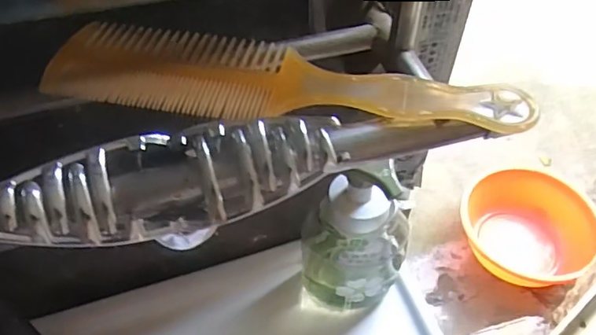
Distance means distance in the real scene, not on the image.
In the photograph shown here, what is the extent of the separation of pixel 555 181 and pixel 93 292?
1.379 meters

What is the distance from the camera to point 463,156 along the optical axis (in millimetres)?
1617

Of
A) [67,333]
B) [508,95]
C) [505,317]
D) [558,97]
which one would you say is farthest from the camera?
[558,97]

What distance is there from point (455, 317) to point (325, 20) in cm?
124.5

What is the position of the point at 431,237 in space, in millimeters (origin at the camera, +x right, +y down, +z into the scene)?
(379, 200, 1547)

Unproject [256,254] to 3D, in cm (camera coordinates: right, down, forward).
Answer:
(-3.6, 7.6, 47.8)

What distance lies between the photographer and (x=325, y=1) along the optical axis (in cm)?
30.3

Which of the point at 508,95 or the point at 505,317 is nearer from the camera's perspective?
the point at 508,95

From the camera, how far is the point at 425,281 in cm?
142.8

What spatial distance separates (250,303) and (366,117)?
280 mm

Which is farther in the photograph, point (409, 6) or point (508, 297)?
point (508, 297)

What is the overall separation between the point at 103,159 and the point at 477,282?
1.382 metres

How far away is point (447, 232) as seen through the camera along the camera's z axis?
61.09 inches

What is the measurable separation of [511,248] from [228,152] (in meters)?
1.491

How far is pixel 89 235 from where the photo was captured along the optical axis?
0.188 metres

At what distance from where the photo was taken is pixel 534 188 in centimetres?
154.0

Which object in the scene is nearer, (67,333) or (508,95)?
(508,95)

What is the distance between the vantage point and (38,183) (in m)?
0.185

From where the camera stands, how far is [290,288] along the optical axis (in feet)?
1.510

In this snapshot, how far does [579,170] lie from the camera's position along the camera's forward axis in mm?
1708

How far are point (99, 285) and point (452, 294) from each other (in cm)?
114.0

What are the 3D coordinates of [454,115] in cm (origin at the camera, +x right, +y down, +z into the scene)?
(6.3, -2.1, 21.9)

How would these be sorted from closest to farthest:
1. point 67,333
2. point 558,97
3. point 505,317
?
point 67,333 → point 505,317 → point 558,97
